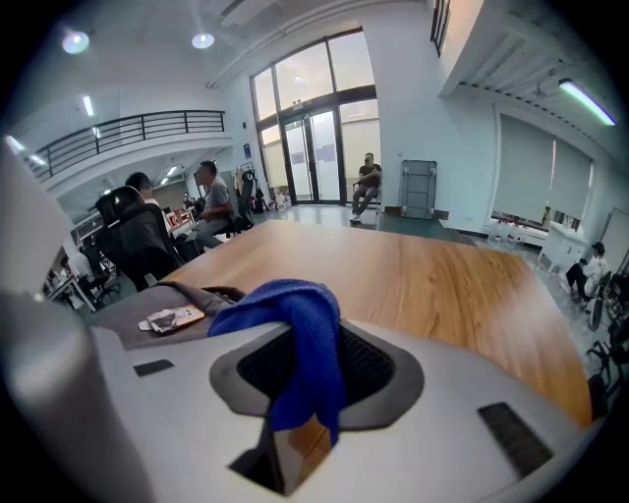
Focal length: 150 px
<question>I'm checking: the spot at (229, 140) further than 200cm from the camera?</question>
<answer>yes</answer>
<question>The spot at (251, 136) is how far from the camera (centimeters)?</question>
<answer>roughly 367.6cm</answer>
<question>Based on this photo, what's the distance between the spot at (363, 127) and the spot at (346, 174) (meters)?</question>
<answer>roughly 1.153m</answer>
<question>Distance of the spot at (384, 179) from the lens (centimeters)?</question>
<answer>roughly 272.9cm</answer>
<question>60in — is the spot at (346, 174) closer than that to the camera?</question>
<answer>no</answer>
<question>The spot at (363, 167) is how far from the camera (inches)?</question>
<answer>roughly 108.3in</answer>
